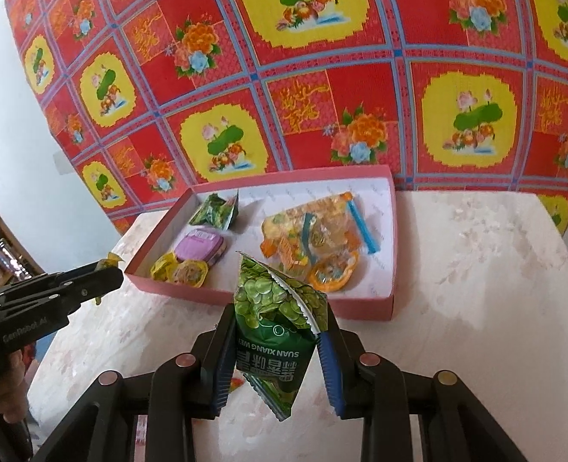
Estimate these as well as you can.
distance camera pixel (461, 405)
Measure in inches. 1.9 in
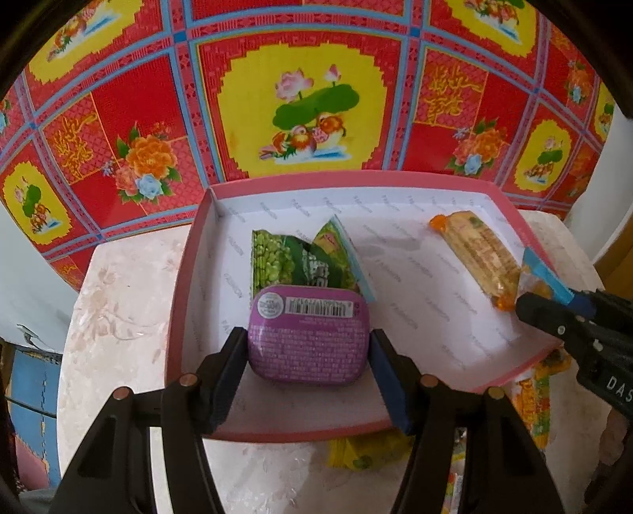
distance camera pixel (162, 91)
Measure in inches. 4.1 in
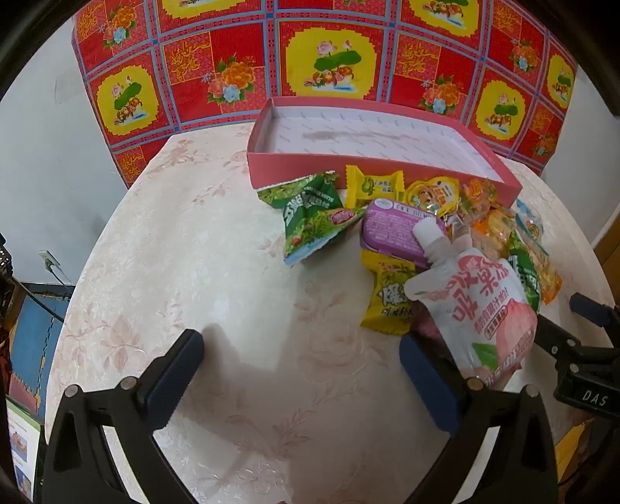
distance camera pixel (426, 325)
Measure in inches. 3.8 in
